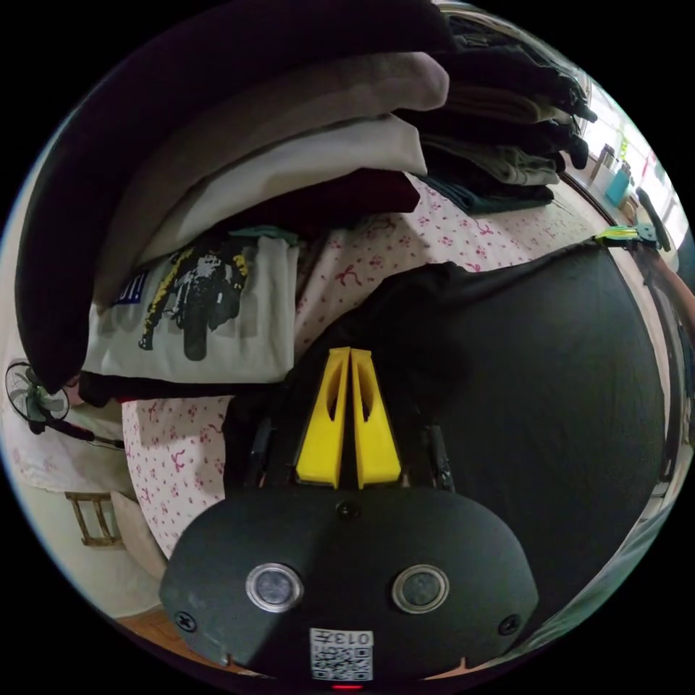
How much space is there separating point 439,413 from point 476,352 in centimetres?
6.4

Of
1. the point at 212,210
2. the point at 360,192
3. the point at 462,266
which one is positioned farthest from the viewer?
the point at 462,266

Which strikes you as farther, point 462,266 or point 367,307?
point 462,266

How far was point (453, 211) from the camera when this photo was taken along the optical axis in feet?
0.733

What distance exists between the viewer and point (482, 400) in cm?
14.7

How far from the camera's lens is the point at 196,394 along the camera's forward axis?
13.3 centimetres

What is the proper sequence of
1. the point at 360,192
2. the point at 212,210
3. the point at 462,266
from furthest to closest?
1. the point at 462,266
2. the point at 360,192
3. the point at 212,210

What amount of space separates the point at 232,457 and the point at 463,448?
20.3 cm

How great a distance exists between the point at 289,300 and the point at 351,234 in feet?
0.486

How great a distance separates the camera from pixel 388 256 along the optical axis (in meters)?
0.208

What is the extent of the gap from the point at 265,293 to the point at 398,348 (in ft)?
0.361

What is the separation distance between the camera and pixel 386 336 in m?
0.164

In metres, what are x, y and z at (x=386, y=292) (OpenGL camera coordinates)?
(0.030, 0.050, -0.166)

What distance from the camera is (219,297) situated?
0.389ft

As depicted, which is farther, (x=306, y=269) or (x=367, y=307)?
(x=306, y=269)

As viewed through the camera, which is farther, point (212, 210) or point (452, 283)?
point (452, 283)

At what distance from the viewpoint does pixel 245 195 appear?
0.094 m

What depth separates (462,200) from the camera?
0.215 meters

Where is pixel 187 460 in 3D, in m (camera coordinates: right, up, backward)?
(-0.183, -0.123, -0.163)

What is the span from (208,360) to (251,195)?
108mm

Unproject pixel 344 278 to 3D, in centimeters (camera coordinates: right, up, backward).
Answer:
(-0.7, 7.6, -20.5)

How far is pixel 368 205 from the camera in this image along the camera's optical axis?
0.171 metres
